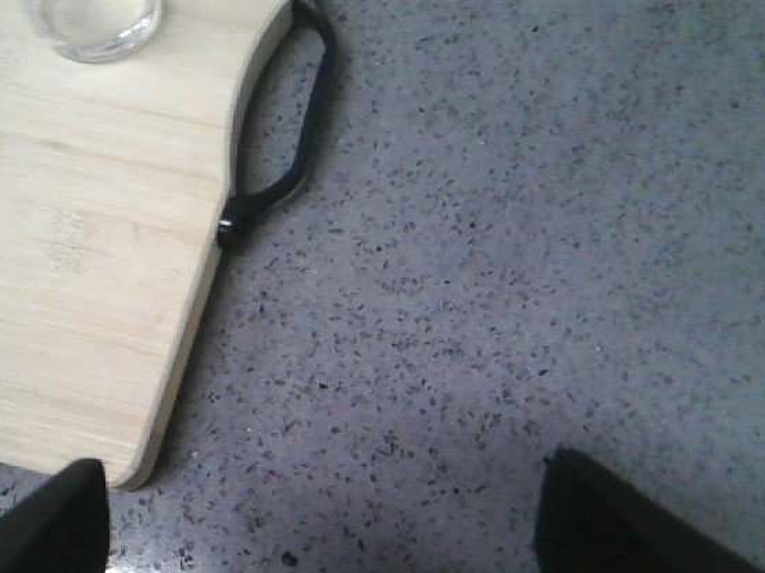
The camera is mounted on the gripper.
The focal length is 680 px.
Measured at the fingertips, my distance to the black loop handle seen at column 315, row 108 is 15.8 cm.
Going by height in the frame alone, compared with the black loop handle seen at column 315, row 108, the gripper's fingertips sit lower.
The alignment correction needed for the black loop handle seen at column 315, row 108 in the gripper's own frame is 0.4 cm to the left and 5.6 cm up.
